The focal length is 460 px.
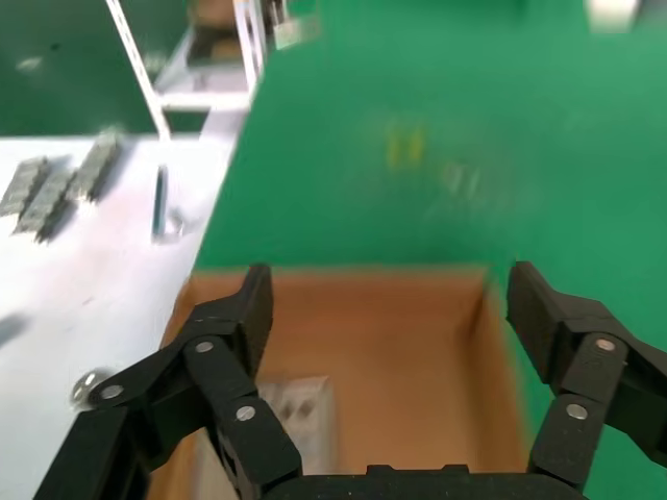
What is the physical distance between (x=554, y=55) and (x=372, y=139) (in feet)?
0.890

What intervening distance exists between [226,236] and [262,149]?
11.5cm

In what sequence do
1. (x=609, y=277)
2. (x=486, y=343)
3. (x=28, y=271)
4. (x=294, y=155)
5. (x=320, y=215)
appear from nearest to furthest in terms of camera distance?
(x=486, y=343) → (x=609, y=277) → (x=320, y=215) → (x=294, y=155) → (x=28, y=271)

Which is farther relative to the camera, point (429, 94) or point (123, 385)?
point (429, 94)

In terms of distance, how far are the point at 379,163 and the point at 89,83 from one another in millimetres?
1919

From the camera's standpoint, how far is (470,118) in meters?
0.456

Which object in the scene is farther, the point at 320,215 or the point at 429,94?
the point at 429,94

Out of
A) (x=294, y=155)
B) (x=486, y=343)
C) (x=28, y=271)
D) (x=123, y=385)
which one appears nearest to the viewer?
(x=123, y=385)

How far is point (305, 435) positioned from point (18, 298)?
15.21 inches

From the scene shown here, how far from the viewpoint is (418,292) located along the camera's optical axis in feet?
0.907

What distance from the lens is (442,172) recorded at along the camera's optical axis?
40.5 cm

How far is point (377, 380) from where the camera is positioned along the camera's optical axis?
0.280m

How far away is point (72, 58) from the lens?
5.999 feet

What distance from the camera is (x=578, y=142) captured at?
0.420 m

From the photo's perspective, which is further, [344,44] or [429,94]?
[344,44]

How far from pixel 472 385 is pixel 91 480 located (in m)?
0.235

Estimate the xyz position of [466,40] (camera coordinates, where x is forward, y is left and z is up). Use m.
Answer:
(0.566, -0.169, 0.266)

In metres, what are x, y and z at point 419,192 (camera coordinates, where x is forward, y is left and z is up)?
(0.390, -0.075, 0.050)

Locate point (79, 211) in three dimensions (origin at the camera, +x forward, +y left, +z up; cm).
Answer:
(56.5, 30.7, 4.6)

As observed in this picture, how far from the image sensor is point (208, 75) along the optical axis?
62.07 inches

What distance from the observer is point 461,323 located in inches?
11.55

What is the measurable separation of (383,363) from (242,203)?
191 mm

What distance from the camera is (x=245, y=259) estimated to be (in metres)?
0.355
